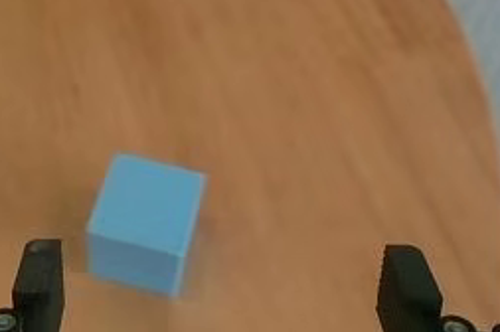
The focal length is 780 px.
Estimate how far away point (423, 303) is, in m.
0.149
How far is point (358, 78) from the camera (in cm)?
32.4
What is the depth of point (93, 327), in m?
0.246
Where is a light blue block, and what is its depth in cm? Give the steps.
Position in the image: (143, 218)
Edge pixels: (128, 283), (158, 162)
Size in the image = √((158 - 128)² + (283 - 162)²) = 125 px
Physical size ≈ 4.0 cm
Depth = focal length · physical size / size in the image = 780 · 4.0 / 125 = 25.0 cm
